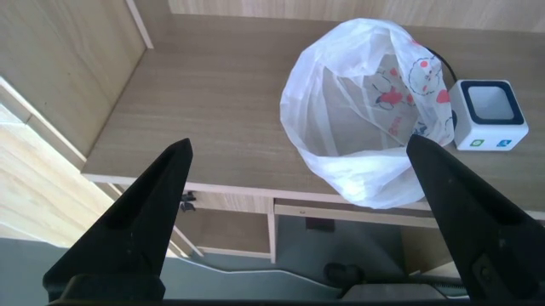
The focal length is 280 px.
Estimate depth: the spot at pixel <387, 180>. 40.4 centimeters
Tell me: the spot at pixel <365, 49> or the spot at pixel <166, 224>, which is nearer the camera? the spot at pixel <166, 224>
Depth to the spot at pixel <202, 237>, please. 98.1 centimeters
Is distance camera to the spot at pixel <14, 265> smaller than 200 centimeters? Write 1 for yes and 0 for no. 1
Compute the depth of the spot at pixel <100, 107> in camera coordinates. 49.4 centimeters
I want to know how far the spot at pixel <226, 190> is from the camera. 44.9 centimeters
Roughly how far is the spot at pixel <14, 265> from the spot at pixel <387, 180> in the actual scene? 139.3 centimeters
